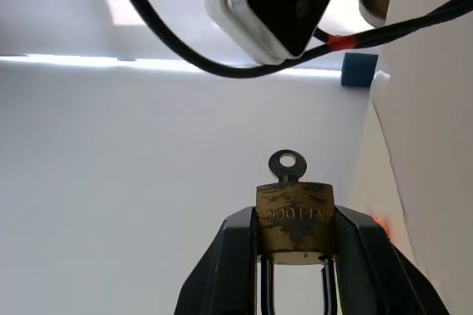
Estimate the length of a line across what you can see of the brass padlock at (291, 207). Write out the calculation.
Real span ≈ 2.3 cm
Edges: (256, 208), (334, 206)
Span in the image = √((334 - 256)² + (208 - 206)²) = 78 px
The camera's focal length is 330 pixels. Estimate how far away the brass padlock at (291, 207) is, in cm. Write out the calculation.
Distance = focal length × real span / span in the image = 330 × 2.3 / 78 = 9.7 cm
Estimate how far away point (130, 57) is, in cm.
116.9
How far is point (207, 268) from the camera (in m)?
0.071
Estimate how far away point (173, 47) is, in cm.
12.8
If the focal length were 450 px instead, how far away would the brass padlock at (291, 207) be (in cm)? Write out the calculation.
Distance = focal length × real span / span in the image = 450 × 2.3 / 78 = 13.3 cm
